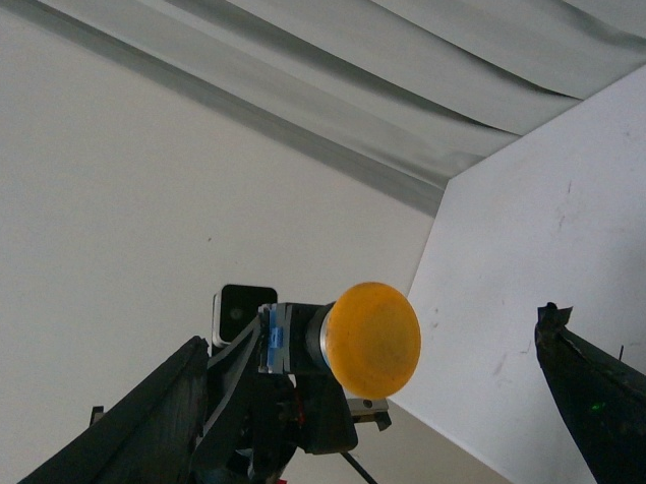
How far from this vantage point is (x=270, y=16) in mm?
554

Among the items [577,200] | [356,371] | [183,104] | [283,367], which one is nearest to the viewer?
[356,371]

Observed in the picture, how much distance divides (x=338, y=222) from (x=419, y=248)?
18.7 cm

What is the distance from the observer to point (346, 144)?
33.07 inches

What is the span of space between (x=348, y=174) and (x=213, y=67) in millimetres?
325

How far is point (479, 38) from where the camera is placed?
0.480m

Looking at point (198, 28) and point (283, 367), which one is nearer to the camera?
point (283, 367)

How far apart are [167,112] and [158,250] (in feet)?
0.865

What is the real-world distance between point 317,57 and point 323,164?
257mm

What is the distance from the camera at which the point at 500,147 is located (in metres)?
0.710

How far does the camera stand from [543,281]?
48.3 centimetres

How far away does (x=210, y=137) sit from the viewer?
2.567 feet

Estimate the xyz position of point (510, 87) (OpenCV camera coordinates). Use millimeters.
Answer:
(257, -212, 556)

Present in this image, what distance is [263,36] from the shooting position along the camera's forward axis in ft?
1.964

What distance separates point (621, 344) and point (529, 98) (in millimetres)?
363

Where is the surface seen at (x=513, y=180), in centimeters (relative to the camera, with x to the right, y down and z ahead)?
(30.0, -9.7, 63.7)

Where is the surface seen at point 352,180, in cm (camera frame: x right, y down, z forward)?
(6.1, -12.8, 84.4)

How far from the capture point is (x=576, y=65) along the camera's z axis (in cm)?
48.4

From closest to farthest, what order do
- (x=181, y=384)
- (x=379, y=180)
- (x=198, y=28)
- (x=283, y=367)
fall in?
(x=181, y=384), (x=283, y=367), (x=198, y=28), (x=379, y=180)

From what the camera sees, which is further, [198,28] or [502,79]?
[198,28]

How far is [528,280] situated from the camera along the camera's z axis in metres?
0.512

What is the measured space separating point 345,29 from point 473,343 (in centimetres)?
46.0

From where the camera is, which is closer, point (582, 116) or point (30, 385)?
point (582, 116)
